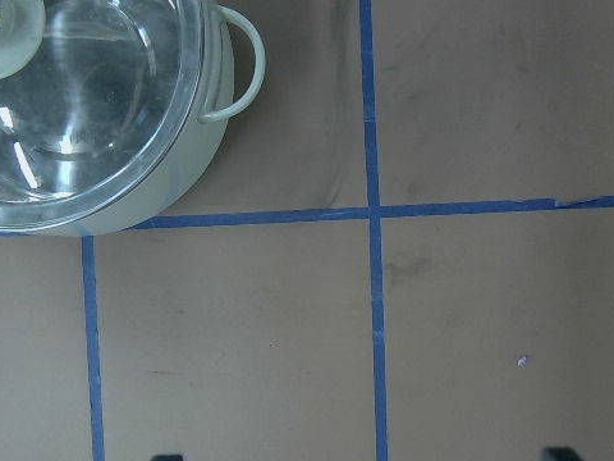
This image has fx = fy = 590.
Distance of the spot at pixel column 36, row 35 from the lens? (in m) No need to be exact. 0.33 m.
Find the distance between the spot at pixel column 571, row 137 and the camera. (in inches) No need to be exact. 19 in.
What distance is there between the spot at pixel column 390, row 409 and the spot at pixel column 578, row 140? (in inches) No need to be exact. 11 in.
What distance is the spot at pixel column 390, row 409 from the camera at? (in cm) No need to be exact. 50 cm.
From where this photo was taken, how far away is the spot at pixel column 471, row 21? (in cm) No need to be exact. 49 cm.
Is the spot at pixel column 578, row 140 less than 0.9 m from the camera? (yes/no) Yes.
